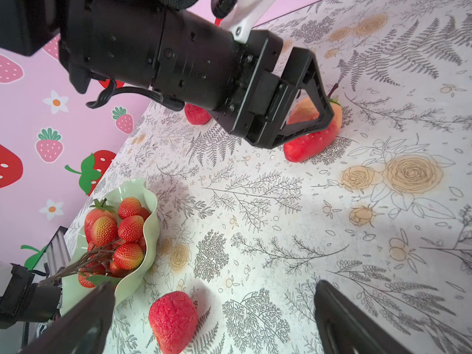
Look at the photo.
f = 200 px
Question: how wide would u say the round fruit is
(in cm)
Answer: 4.8 cm.

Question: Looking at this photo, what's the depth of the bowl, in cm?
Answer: 33.3 cm.

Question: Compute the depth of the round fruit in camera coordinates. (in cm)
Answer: 21.0 cm.

